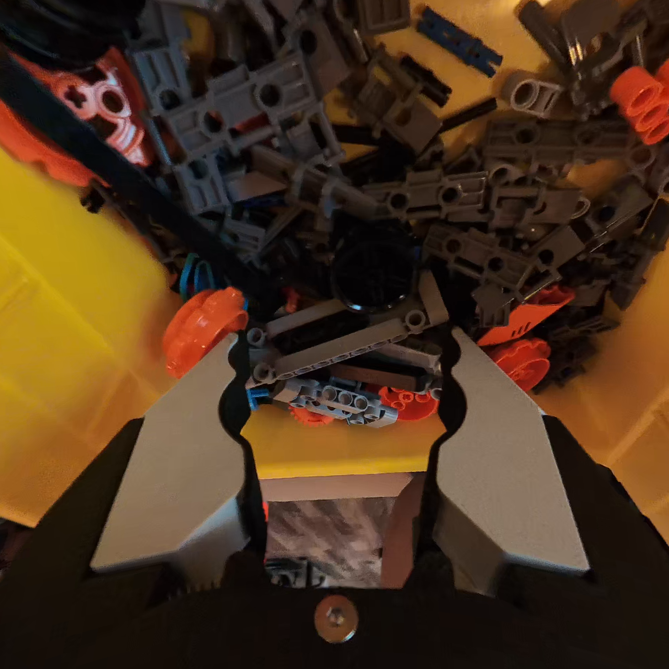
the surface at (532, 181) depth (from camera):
117 mm
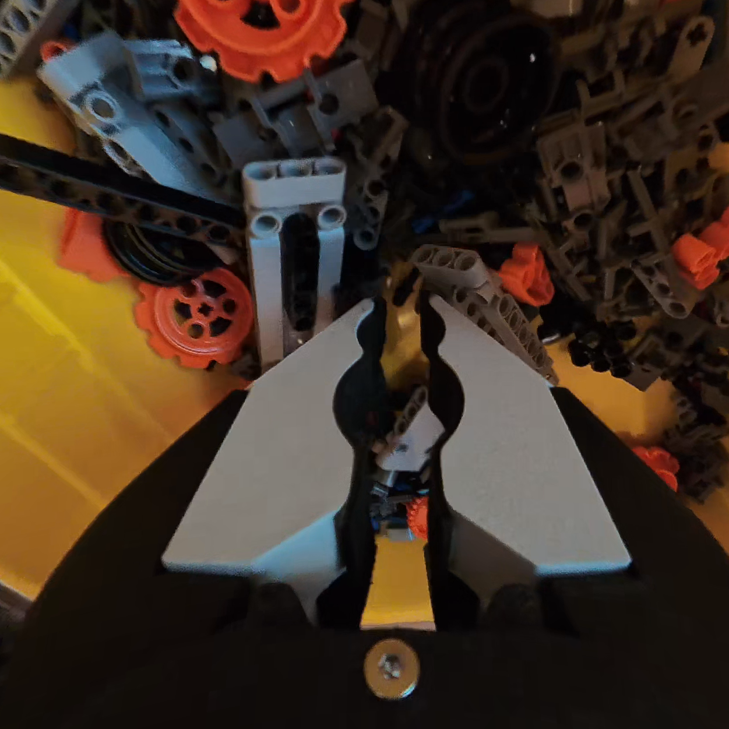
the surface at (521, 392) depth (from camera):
92 mm
